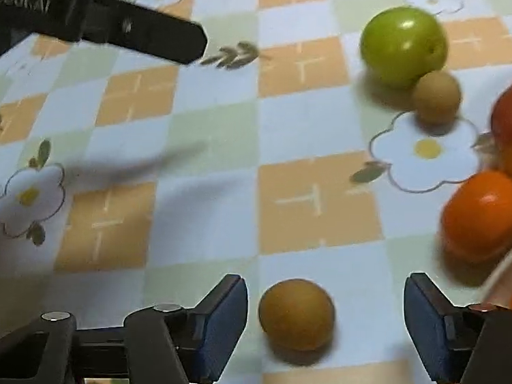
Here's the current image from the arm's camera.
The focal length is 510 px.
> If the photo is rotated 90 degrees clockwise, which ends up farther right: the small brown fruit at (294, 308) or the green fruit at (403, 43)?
The green fruit.
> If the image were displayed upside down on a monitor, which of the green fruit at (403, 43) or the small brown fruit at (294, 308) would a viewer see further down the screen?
The green fruit.
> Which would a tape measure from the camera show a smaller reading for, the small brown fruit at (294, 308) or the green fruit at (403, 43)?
The small brown fruit.
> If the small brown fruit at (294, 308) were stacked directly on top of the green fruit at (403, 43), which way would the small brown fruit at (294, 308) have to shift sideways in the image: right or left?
Right.
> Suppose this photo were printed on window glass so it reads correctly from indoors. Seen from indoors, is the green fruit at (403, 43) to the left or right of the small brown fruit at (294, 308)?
Right.
